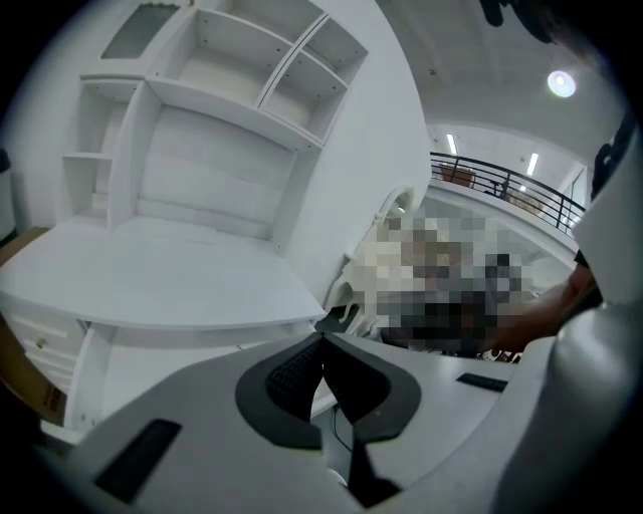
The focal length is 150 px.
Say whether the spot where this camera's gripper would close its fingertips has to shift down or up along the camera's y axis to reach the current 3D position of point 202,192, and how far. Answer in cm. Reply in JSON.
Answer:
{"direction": "up", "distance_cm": 36.0}

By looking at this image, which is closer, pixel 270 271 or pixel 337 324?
pixel 270 271

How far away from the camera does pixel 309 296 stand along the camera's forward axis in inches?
19.31

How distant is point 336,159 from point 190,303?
0.999 m

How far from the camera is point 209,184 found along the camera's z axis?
21.96 inches

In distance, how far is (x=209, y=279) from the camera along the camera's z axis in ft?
1.161

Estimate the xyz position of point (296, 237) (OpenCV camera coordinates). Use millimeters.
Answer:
(-156, -142, 970)

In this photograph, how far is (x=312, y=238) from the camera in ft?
3.446

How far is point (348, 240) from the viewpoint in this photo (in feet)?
4.172

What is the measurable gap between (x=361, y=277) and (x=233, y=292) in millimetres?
1024

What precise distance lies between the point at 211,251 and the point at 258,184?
414 millimetres

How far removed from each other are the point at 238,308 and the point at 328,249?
0.924 m

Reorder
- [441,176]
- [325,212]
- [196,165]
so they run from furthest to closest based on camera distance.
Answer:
[441,176]
[325,212]
[196,165]

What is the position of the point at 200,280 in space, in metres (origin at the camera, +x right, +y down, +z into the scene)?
(-0.313, 0.055, 0.333)

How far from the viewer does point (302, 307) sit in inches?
16.72

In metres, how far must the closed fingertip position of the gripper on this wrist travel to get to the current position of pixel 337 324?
1.623

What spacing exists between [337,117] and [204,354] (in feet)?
3.007

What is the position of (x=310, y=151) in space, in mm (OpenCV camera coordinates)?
(-45, -493, 604)

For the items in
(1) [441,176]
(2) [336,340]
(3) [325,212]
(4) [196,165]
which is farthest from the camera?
(1) [441,176]

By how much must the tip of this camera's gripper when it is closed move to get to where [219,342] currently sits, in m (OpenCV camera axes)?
(-0.279, 0.171, 0.223)

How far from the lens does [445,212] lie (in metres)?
3.721

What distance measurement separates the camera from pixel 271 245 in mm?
788

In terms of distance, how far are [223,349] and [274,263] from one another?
367mm

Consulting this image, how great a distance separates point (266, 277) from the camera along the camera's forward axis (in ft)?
1.608

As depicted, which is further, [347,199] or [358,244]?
[358,244]

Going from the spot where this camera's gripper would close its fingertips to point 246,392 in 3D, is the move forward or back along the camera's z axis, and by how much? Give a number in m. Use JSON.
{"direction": "back", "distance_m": 0.068}

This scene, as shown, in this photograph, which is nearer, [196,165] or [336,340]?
[336,340]
